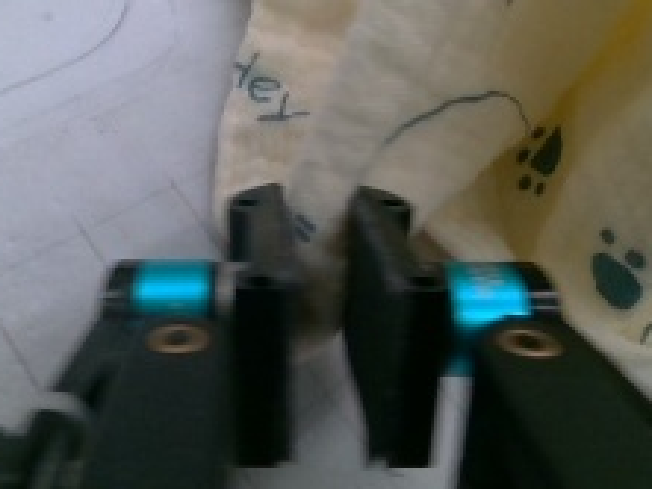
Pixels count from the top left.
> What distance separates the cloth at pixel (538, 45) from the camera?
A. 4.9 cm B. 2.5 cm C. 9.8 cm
C. 9.8 cm
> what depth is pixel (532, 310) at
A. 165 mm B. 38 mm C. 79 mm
C. 79 mm
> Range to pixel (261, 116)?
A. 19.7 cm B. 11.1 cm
B. 11.1 cm
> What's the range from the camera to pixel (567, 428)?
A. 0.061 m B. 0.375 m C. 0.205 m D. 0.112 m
A. 0.061 m
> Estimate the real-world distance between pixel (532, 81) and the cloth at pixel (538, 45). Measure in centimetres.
0.6 cm.
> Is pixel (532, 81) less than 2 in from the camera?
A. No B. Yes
A. No
